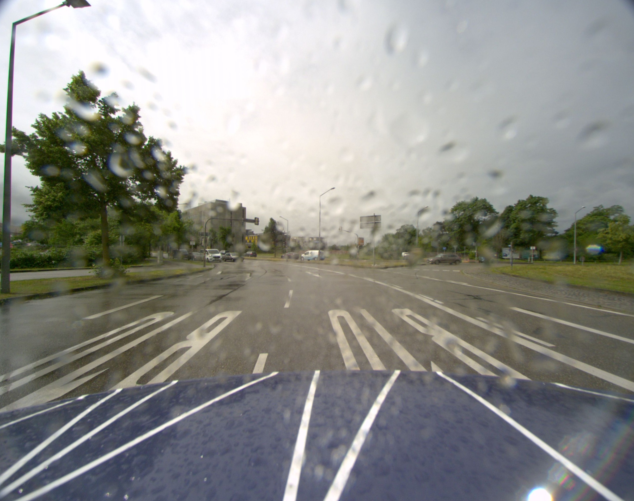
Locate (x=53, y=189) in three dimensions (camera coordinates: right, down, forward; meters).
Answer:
(-12.21, -2.82, 11.04)

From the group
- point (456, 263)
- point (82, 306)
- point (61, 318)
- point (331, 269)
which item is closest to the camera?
point (61, 318)

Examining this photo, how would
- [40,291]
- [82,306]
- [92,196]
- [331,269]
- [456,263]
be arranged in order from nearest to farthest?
[82,306] → [40,291] → [92,196] → [331,269] → [456,263]

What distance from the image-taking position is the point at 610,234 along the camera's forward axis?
4162cm

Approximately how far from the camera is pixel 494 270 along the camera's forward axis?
17886mm

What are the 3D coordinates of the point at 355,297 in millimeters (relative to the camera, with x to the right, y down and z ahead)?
(1380, 1696, 8540)

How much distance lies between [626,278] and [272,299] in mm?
17550

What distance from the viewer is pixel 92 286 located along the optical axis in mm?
10638

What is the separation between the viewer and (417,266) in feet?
90.0

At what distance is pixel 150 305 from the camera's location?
7389 millimetres

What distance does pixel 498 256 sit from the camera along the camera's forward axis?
5960cm

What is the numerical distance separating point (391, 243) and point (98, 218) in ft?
165

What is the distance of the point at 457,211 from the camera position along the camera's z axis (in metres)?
78.4

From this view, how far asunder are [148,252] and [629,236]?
75843 millimetres

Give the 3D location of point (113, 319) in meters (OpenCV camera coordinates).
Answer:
(-5.08, 1.73, 5.92)

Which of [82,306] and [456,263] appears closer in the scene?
[82,306]

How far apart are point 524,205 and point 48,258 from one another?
81.1 meters

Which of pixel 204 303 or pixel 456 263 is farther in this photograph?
pixel 456 263

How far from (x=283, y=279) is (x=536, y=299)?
11358 millimetres

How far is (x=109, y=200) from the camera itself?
12.6 metres

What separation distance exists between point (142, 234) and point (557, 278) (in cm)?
3758

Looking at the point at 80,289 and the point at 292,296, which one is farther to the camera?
the point at 80,289

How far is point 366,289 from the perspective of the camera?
10.4 m
